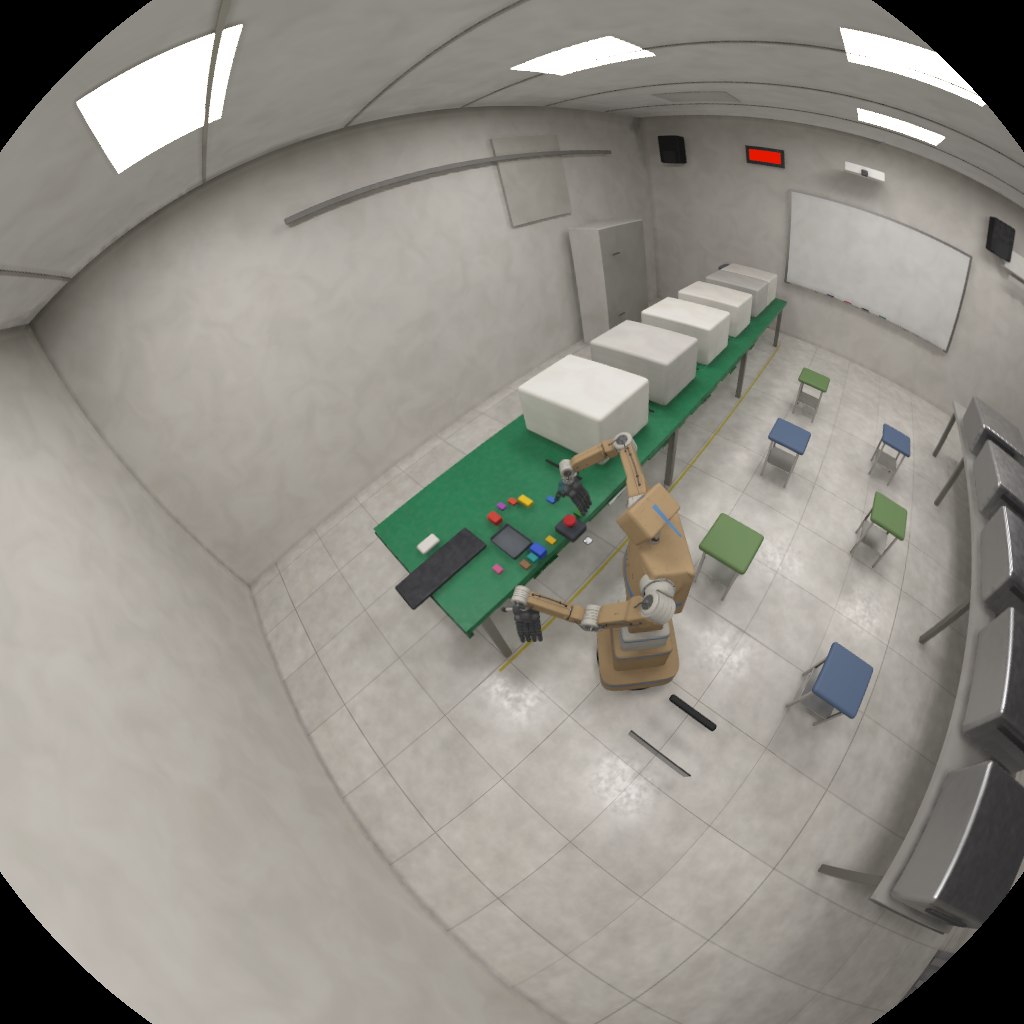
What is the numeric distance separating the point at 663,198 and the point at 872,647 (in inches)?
271.82

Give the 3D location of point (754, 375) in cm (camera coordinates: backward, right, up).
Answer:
(-402.4, 318.5, 179.3)

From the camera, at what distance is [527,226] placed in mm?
3667

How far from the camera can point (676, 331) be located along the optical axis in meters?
3.002

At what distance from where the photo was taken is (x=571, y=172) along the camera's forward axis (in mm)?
3531

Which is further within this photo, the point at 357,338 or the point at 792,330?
the point at 792,330

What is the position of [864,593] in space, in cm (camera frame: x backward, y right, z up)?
(-203.7, 282.7, -65.4)

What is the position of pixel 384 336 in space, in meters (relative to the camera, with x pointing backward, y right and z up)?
(-3.342, -1.273, 1.752)

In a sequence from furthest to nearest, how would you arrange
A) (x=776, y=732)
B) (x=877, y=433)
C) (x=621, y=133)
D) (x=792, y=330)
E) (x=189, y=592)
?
(x=792, y=330) > (x=621, y=133) > (x=877, y=433) > (x=189, y=592) > (x=776, y=732)

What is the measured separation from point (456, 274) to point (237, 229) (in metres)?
2.314

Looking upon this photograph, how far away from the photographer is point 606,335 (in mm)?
2880

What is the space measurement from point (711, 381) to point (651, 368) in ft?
2.495

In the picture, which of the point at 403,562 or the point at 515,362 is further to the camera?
the point at 515,362

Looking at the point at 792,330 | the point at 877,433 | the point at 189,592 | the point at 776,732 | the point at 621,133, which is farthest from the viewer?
the point at 792,330

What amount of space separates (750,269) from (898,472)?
3.391 metres

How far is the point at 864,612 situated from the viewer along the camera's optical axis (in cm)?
195.0

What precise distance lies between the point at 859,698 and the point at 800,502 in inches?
76.97

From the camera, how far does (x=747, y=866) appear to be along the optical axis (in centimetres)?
119.7

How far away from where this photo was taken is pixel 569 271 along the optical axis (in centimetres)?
447.1

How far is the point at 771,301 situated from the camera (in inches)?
151.99

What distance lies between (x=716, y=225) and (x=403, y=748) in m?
7.742

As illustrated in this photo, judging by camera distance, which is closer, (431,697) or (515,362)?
(431,697)

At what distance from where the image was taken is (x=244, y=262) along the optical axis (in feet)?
6.734
